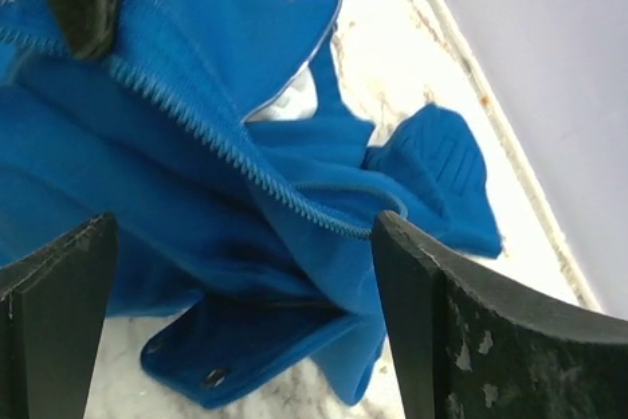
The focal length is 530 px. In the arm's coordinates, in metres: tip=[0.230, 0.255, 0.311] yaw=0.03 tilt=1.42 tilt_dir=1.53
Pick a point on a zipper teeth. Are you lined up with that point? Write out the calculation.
Zipper teeth: at (48, 46)
Going straight down, the gripper lands at: (101, 375)
Offset right in the picture ≈ -0.058 m
Offset up in the picture ≈ 0.026 m
Picture right, in the arm's axes = (cos(yaw), sin(yaw)) = (cos(0.03), sin(0.03)) = (1.000, 0.030)
Picture up, in the arm's axes = (-sin(yaw), cos(yaw)) = (-0.030, 1.000)
Move = offset right × picture right + offset up × picture up = -0.058 × (1.000, 0.030) + 0.026 × (-0.030, 1.000) = (-0.059, 0.024) m
Goal = tip + move = (0.230, 0.255) + (-0.059, 0.024) = (0.171, 0.279) m
Distance to move = √((-0.059)² + 0.024²) = 0.064 m
Lined up (within 0.02 m)? 0.064 ≥ 0.02, so no
